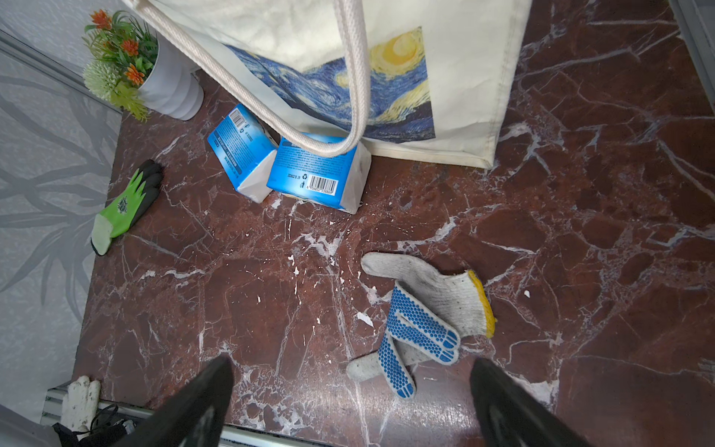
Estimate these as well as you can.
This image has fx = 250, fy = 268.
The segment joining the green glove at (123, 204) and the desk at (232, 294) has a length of 394 millimeters.
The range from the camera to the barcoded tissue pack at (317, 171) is 349 millimeters.
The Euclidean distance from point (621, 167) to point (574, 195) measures 55 millimeters.
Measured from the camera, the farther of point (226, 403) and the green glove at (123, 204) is the green glove at (123, 204).
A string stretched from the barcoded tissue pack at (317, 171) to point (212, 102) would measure 407 millimeters.
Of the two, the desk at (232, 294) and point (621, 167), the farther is the desk at (232, 294).
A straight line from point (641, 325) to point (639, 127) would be 205 millimeters long.
